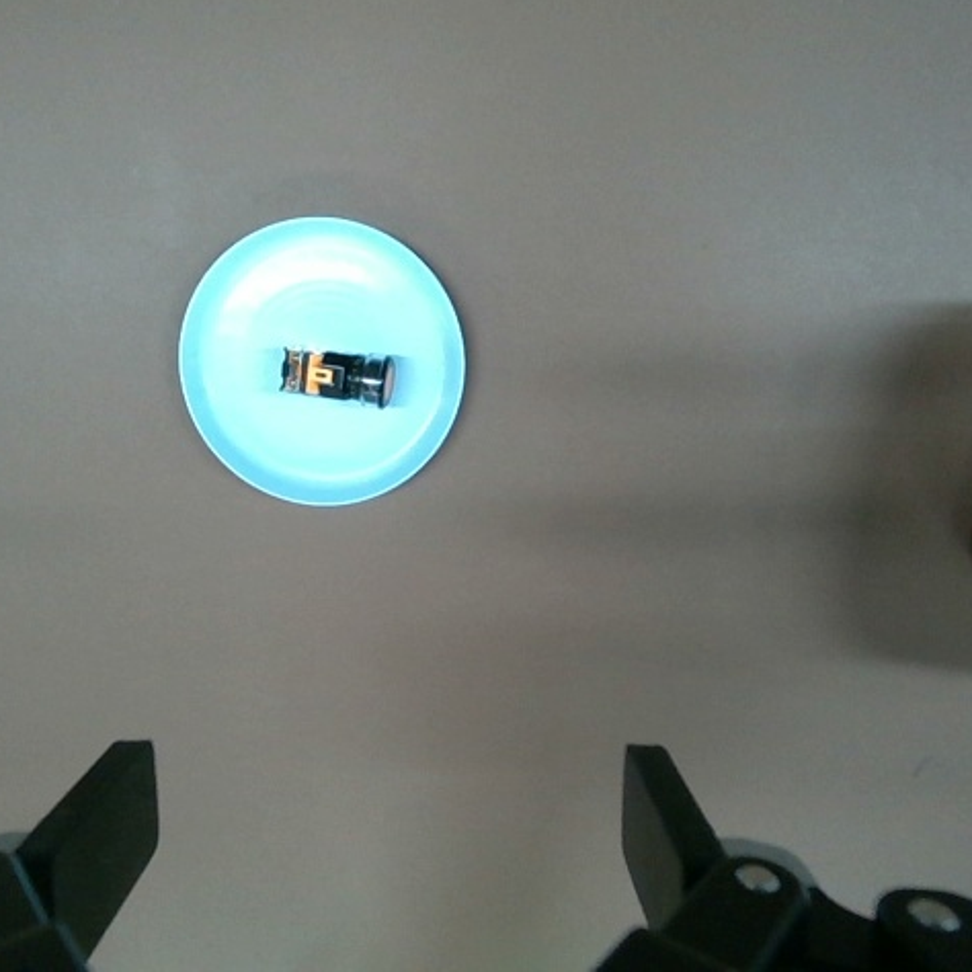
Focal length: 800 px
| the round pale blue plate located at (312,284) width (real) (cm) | 18.5 |
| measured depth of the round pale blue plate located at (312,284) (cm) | 51.5 |
